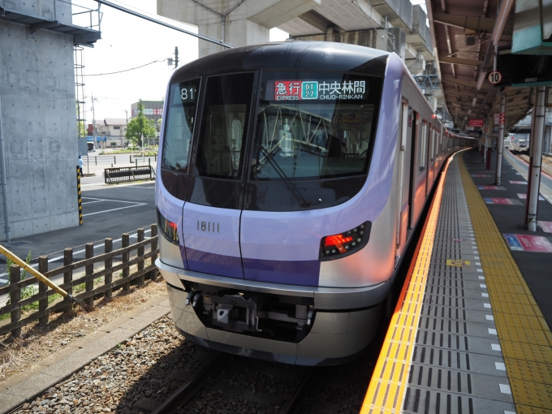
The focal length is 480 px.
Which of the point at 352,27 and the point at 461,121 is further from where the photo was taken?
the point at 461,121

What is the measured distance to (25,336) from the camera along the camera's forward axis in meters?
5.74

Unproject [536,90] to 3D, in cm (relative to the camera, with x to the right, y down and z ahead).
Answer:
(501, -225, 934)

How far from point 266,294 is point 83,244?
8.07 m

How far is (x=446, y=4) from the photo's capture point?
1143 centimetres

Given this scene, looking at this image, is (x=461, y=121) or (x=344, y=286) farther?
(x=461, y=121)

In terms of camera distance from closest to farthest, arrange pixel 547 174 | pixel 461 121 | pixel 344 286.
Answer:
pixel 344 286
pixel 547 174
pixel 461 121

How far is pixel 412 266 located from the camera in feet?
20.5

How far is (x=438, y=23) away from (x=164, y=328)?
37.7 ft

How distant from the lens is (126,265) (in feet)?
24.3

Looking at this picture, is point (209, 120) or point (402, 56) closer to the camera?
point (209, 120)

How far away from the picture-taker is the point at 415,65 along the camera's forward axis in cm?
3494

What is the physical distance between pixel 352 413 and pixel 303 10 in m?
15.1

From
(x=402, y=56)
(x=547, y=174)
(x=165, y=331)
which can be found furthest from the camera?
(x=402, y=56)

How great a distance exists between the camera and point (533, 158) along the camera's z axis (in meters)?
9.17

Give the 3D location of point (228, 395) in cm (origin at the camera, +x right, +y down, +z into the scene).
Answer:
(-44, 175, 448)

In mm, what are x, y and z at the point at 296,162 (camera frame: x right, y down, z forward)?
(181, -387, 4238)

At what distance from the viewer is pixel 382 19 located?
24250 mm

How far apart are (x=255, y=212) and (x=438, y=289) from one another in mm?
2565

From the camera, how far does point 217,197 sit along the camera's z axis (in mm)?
4359

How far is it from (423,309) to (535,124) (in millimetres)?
6205

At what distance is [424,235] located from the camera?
8203 mm

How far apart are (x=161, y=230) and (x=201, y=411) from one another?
172cm
